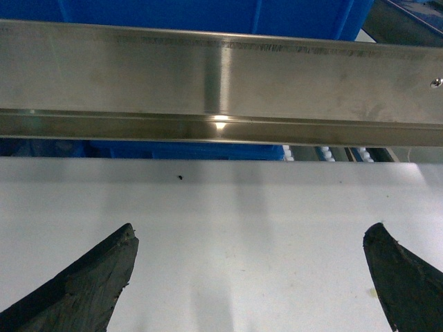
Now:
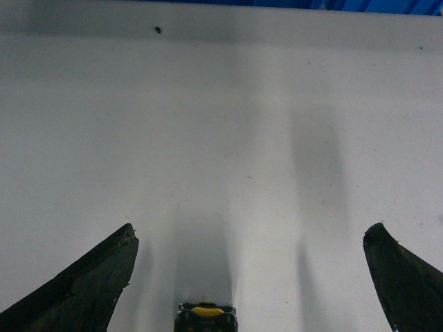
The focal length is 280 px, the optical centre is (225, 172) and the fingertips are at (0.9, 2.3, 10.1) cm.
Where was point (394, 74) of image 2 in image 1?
[326, 199]
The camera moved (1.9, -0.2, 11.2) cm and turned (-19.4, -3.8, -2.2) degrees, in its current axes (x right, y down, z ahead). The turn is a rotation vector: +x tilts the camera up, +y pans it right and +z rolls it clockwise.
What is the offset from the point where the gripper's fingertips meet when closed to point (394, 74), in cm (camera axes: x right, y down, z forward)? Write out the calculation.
Same point in image 1: (326, 199)
Lens distortion: small
Without the rotation = (326, 199) rotated by (19.4, 3.8, 2.2) degrees = (351, 107)
Parallax in x = 351 − 394 = -43 px
Pixels from centre = 351 − 225 = 126 px
Depth = (focal length × move right − pixels from centre × move ahead) ÷ parallax = (280 × 1.9 − 126 × 11.2) ÷ (-43) = (532 − 1411.2) ÷ (-43) = -879.2 ÷ (-43) = 20.4 cm
Right of the camera ≈ 12.5 cm
Down from the camera ≈ -7.3 cm
From the fingertips = (right, down, depth) − fingertips = (12.5, -7.3, 20.4) − (0.9, 2.3, 10.1) = (11.6, -9.6, 10.3) cm
Between the fingers? no
